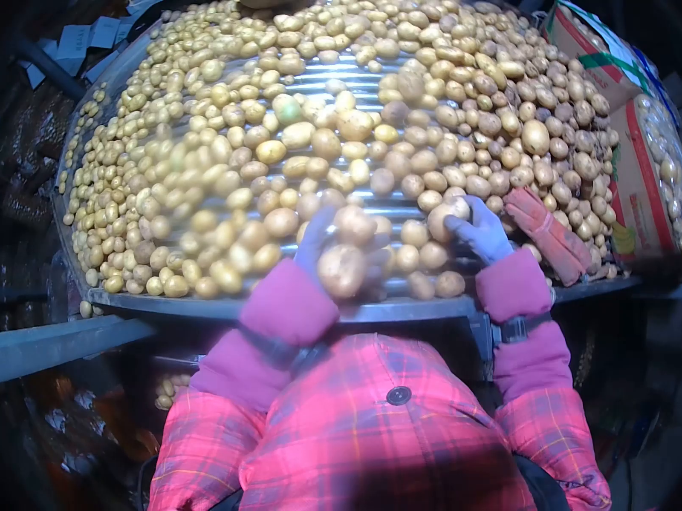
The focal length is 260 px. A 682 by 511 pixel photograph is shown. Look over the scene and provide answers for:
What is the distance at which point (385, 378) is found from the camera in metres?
0.202

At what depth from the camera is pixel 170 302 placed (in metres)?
0.383

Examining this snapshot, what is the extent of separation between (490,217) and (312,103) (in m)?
0.362

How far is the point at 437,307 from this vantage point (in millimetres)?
367

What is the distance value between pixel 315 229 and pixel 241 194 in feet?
0.628

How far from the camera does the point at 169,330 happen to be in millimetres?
545

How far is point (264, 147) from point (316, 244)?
22.7 cm

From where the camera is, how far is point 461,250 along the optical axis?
1.376ft

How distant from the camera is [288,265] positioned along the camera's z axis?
0.305m

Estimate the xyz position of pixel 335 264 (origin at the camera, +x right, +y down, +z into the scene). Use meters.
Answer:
(-0.006, 0.010, 0.285)

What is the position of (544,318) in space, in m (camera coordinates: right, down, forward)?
(0.256, 0.080, 0.251)

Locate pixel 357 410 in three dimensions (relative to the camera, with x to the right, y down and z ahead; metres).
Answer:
(0.012, 0.118, 0.175)

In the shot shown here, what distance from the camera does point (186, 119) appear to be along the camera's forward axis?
18.11 inches

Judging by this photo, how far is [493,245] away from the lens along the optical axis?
0.993 ft

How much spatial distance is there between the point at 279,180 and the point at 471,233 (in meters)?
0.313

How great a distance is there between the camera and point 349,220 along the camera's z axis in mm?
293

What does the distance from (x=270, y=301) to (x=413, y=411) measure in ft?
0.604
